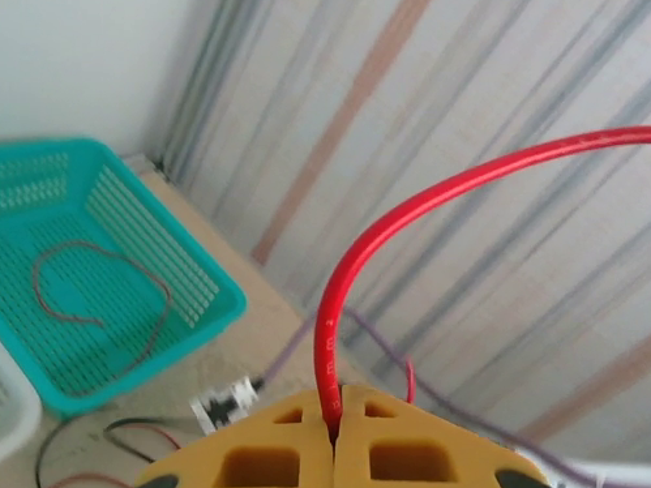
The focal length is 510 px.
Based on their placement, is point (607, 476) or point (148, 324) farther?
point (148, 324)

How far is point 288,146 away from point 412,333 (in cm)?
36.3

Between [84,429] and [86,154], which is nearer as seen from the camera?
[84,429]

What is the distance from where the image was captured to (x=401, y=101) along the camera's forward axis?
71.0 cm

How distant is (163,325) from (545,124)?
0.562 meters

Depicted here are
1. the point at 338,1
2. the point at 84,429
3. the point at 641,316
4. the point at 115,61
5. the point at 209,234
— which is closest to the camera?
the point at 84,429

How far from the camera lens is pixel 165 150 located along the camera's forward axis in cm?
93.6

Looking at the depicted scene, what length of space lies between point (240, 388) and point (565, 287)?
0.487 m

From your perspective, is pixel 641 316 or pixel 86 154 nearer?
pixel 641 316

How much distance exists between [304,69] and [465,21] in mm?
249

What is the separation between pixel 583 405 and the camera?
28.54 inches

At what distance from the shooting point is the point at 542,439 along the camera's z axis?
30.49 inches

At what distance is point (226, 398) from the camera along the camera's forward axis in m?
0.395

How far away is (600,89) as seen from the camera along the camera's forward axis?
1.925 feet

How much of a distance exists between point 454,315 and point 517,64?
0.369 m

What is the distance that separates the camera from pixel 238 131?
0.869 metres

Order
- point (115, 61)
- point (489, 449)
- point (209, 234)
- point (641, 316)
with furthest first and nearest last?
1. point (209, 234)
2. point (115, 61)
3. point (641, 316)
4. point (489, 449)

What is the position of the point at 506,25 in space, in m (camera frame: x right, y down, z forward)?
(0.223, -0.269, 0.612)

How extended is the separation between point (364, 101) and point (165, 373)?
46.3 centimetres

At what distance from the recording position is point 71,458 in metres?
0.529

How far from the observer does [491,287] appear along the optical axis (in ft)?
2.415

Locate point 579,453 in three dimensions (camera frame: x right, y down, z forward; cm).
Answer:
(37.5, 30.8, 75.2)

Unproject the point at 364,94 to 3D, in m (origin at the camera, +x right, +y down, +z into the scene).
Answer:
(0.057, -0.218, 0.734)
